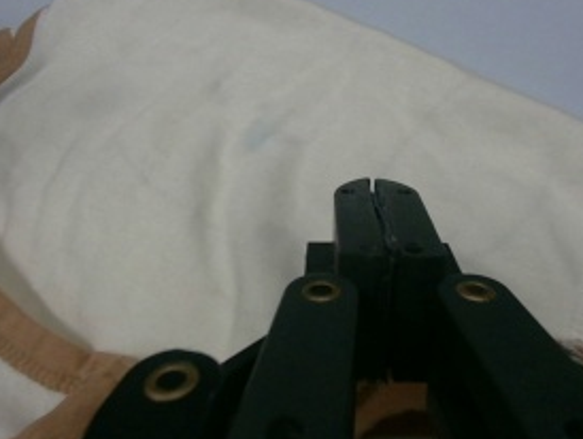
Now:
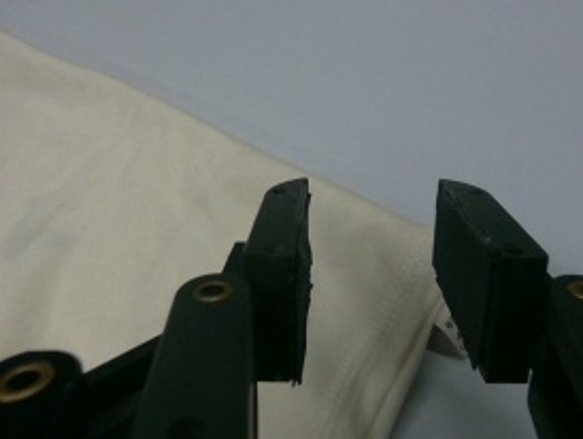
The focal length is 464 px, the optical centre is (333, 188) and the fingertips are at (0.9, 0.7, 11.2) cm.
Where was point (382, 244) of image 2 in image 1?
out of view
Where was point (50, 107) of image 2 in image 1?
[267, 30]
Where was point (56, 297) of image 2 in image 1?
[299, 184]
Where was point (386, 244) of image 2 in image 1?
out of view
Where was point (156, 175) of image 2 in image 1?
[380, 93]
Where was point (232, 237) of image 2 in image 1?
[465, 152]
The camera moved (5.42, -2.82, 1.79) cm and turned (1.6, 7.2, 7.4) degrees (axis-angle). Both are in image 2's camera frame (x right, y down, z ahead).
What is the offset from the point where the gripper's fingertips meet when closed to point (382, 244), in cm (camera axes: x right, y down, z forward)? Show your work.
Same point in image 1: out of view, so can't triangulate
Estimated depth ~ 13.2 cm
Right of the camera = (x - centre x) * depth / focal length = (382 - 333) * 13.2 / 464 = 1.4 cm
Down from the camera = (y - centre y) * depth / focal length = (244 - 188) * 13.2 / 464 = 1.6 cm
From the fingertips = (right, down, depth) - fingertips = (1.4, 1.6, 13.2) - (0.9, 0.7, 11.2) = (0.5, 0.9, 2.0) cm
Between the fingers? no
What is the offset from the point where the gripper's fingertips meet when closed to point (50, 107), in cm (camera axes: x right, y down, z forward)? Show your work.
Same point in image 1: (267, 30)
Lens distortion: small
Without the rotation = (267, 30) rotated by (-1.6, -7.2, -7.4) degrees = (187, 54)
Shift in x = 187 - 50 = 137 px
Pixels from centre = 187 - 333 = -146 px
Depth = (focal length * move right - pixels from centre * move ahead) / shift = (464 * 5.42 - (-146) * 1.79) / 137 = (2514.88 - (-261.34)) / 137 = 2776.22 / 137 = 20.3 cm
Right of the camera ~ -12.6 cm
Down from the camera ~ -3.6 cm
From the fingertips = (right, down, depth) - fingertips = (-12.6, -3.6, 20.3) - (0.9, 0.7, 11.2) = (-13.5, -4.3, 9.1) cm
Between the fingers? no
